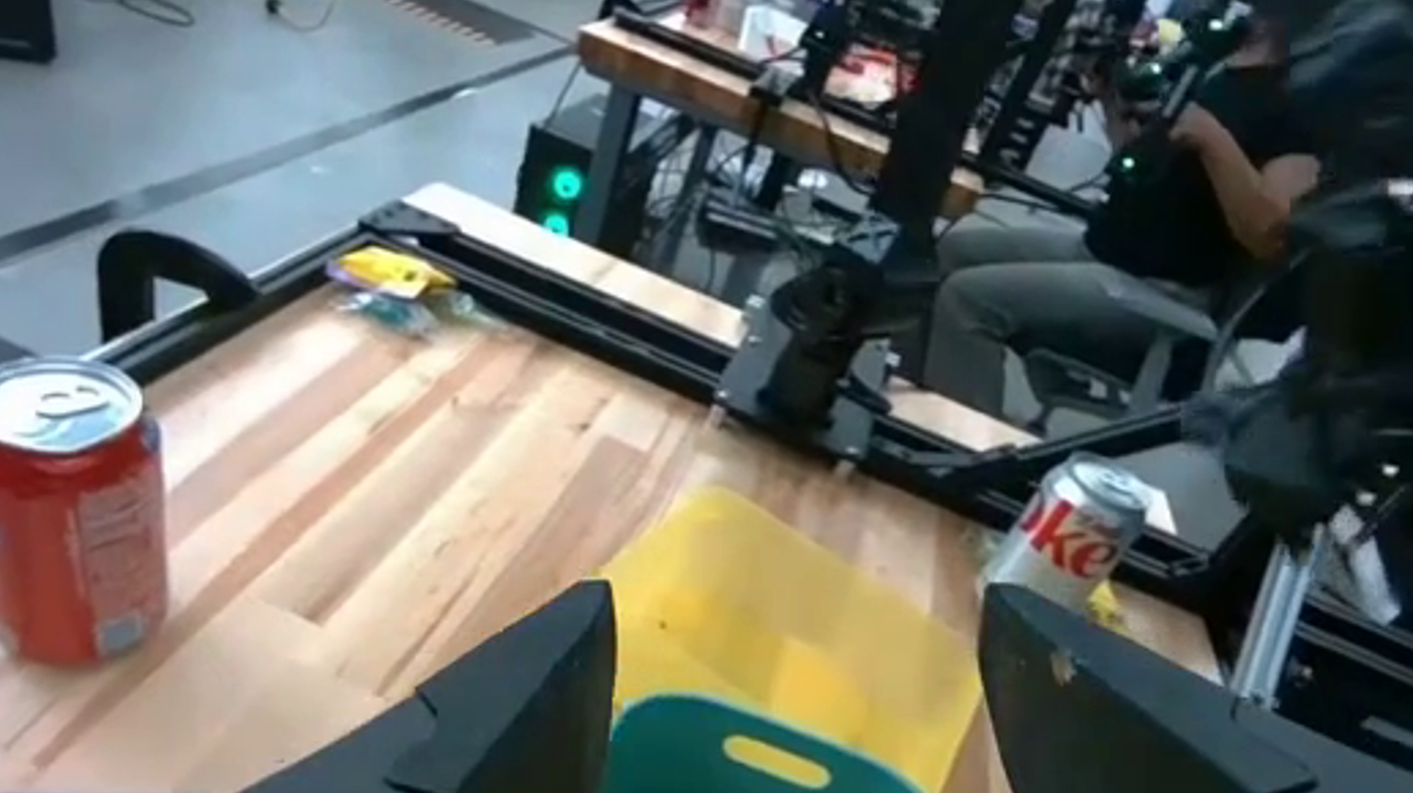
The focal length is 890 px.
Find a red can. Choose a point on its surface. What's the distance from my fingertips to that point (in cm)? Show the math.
Where the fingertips would meet: at (809, 630), depth ≈ 11.0 cm
Red can: at (56, 441), depth ≈ 31.4 cm
Forward = object depth - fingertip depth = 31.4 - 11.0 = 20.4 cm
Right of the fingertips ≈ -25.0 cm
Down from the fingertips ≈ -3.1 cm
Total distance = √(forward² + right² + down²) = √(20.4² + (-25.0)² + (-3.1)²) = 32.4 cm
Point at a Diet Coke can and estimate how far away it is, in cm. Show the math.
Location: (1083, 520)
Opposite edges: (1025, 512), (1111, 570)
Size in pixels = √((1111 - 1025)² + (570 - 512)²) = 104 px
Real size ≈ 6.3 cm
Distance from the camera = focal length × real size / size in pixels = 890 × 6.3 / 104 = 53.9 cm
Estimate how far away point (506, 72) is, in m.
4.066
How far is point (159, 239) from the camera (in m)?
0.567
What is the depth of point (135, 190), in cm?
235.1
